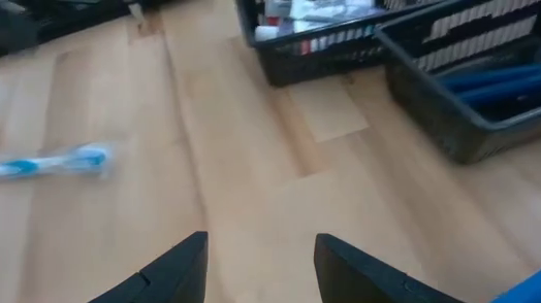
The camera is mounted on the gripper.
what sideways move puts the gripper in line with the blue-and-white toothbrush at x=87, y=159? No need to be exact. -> Left by 133 millimetres.
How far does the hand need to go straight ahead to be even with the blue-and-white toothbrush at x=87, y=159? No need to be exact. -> 168 millimetres.
